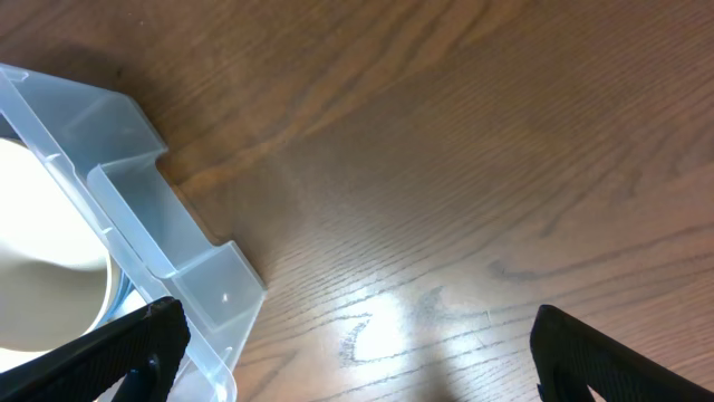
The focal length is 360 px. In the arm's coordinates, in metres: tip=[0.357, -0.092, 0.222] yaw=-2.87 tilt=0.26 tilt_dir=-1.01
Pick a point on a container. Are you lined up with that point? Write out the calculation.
Container: at (80, 123)
Going straight down, the gripper lands at: (374, 191)
Error right in the picture ≈ -0.210 m
Error up in the picture ≈ 0.058 m
Picture right, in the arm's axes = (cos(yaw), sin(yaw)) = (cos(-2.87), sin(-2.87)) = (-0.963, -0.268)
Picture up, in the arm's axes = (-sin(yaw), cos(yaw)) = (0.268, -0.963)
Move = error right · picture right + error up · picture up = -0.210 · (-0.963, -0.268) + 0.058 · (0.268, -0.963) = (0.218, 0.000) m
Goal = tip + move = (0.357, -0.092) + (0.218, 0.000) = (0.575, -0.092) m
Length of the move = √(0.218² + 0.000²) = 0.218 m
Lined up (within 0.02 m)? 0.218 ≥ 0.02, so no
